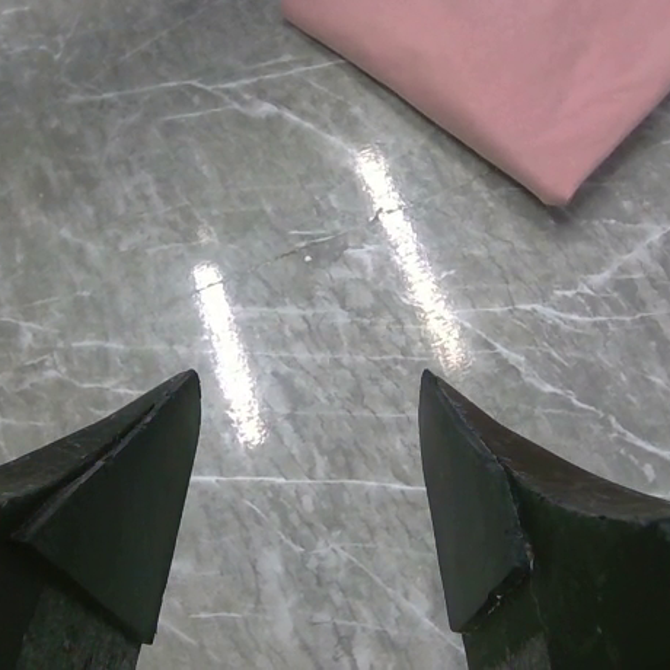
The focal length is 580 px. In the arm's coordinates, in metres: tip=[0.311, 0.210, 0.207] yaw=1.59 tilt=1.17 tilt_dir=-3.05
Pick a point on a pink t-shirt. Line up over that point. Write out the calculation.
Pink t-shirt: at (541, 66)
Going straight down, the gripper lands at: (383, 443)
Error right in the picture ~ 0.104 m
Error up in the picture ~ 0.217 m
Picture right, in the arm's axes = (cos(yaw), sin(yaw)) = (cos(1.59), sin(1.59)) = (-0.019, 1.000)
Picture up, in the arm's axes = (-sin(yaw), cos(yaw)) = (-1.000, -0.019)
Move = error right * picture right + error up * picture up = 0.104 * (-0.019, 1.000) + 0.217 * (-1.000, -0.019) = (-0.219, 0.100) m
New position = tip + move = (0.311, 0.210) + (-0.219, 0.100) = (0.092, 0.310) m
Distance to move = sqrt((-0.219)**2 + 0.100**2) = 0.241 m
Lined up already (within 0.02 m)? 0.241 >= 0.02, so no
